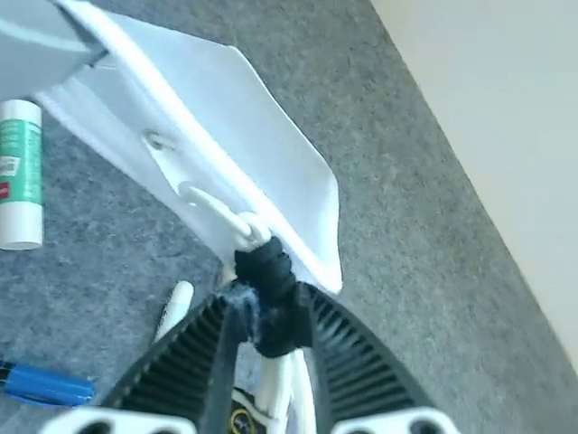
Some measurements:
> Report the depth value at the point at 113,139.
Maybe 13.7 centimetres.
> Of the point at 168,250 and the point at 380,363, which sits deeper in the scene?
the point at 168,250
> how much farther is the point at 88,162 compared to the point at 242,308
About 12.5 centimetres.
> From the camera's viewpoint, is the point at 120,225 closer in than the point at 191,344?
No
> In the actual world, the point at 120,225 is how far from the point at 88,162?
roughly 4.2 centimetres
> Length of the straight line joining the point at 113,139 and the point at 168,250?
Approximately 12.6 centimetres.
